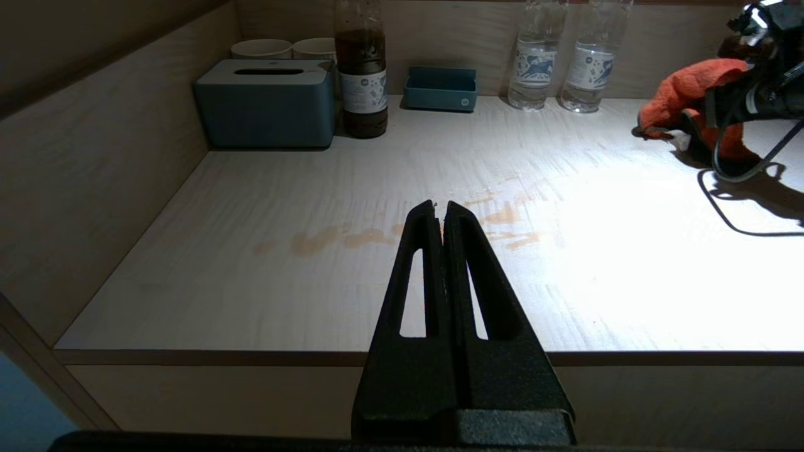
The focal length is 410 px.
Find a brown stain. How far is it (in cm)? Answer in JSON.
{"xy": [305, 245], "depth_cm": 40.2}
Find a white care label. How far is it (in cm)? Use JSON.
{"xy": [361, 86], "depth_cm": 52.8}
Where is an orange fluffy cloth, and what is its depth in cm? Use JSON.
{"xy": [674, 110], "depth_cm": 57.6}
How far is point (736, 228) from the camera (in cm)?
43.5
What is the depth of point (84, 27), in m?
0.350
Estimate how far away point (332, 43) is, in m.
0.640
